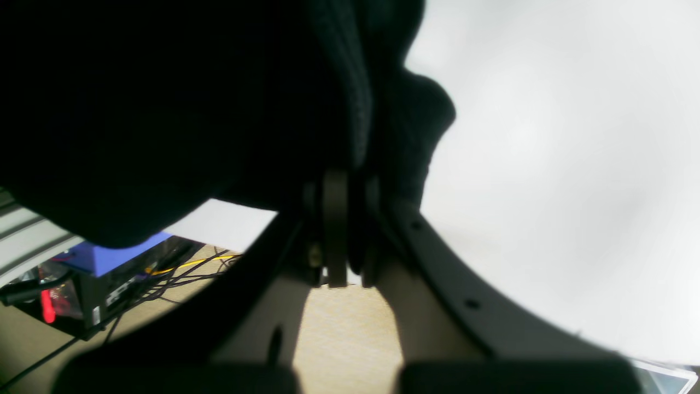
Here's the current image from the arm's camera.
Find the distance between the surface at x=348, y=315 and the camera. No need to be exact. Use a full sentence. -> Looking through the camera, the surface at x=348, y=315 is about 113 centimeters away.
In this picture, how far from the camera is the surface at x=348, y=378? No need to be exact. Use a full sentence. -> Seen from the camera, the surface at x=348, y=378 lies at a depth of 123 centimeters.
Distance from the surface at x=348, y=315 to the surface at x=326, y=290? No need to be exact. Use a full sentence. -> The 3D distance between the surface at x=326, y=290 and the surface at x=348, y=315 comes to 13 centimeters.
Work out how far the surface at x=349, y=344 is from the camera's viewpoint. No need to be exact. Use a full sentence. -> The depth of the surface at x=349, y=344 is 117 centimeters.
